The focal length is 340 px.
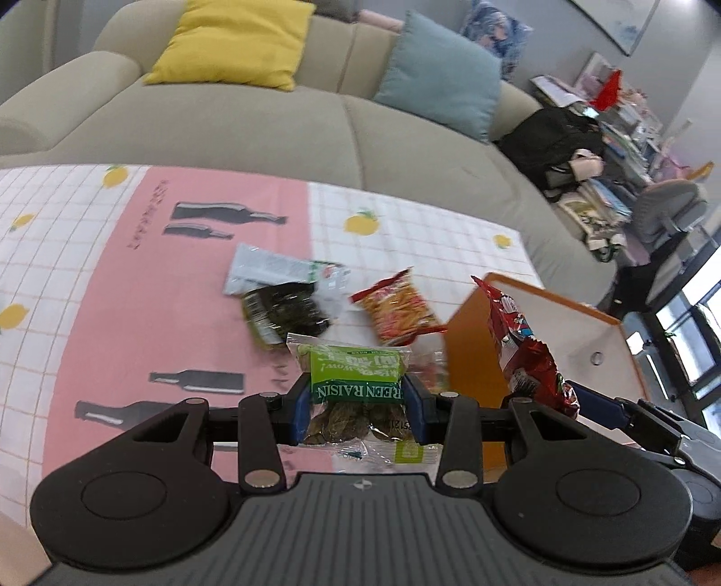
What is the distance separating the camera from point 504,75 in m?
1.15

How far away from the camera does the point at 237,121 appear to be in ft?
2.03

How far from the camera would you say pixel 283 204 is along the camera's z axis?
503mm

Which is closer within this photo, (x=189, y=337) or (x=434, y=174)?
(x=189, y=337)

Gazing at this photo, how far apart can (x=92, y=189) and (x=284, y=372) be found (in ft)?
1.45

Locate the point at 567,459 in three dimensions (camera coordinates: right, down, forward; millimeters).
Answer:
(46, 35, 59)

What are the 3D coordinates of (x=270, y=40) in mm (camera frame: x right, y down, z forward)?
(-268, -761, 738)

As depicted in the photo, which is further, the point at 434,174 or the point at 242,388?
the point at 434,174

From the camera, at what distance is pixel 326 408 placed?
13.7 centimetres

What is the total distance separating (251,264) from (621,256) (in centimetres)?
136.9

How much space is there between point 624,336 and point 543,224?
1.727ft

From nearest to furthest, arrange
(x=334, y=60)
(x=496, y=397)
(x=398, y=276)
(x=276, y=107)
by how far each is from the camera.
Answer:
(x=496, y=397) → (x=398, y=276) → (x=276, y=107) → (x=334, y=60)

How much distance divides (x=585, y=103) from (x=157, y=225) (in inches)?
67.19

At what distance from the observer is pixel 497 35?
38.50 inches

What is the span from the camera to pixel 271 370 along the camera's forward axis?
12.96 inches

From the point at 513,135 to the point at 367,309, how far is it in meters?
1.08

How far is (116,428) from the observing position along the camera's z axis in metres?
0.23

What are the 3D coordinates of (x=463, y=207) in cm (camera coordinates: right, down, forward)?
(22.6, -21.0, 71.1)

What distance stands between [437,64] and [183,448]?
1251 millimetres

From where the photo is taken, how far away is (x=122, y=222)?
1.230ft

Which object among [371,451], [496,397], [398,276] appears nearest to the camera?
[371,451]

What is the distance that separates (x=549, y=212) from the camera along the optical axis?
3.044 ft

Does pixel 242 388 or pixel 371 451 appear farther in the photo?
pixel 242 388
